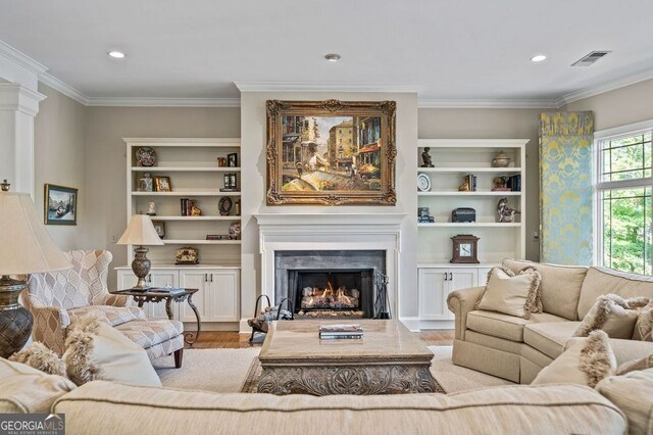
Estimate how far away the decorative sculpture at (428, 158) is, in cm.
552.3
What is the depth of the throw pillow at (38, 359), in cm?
114.5
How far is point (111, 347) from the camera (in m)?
1.301
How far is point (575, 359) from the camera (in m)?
1.189
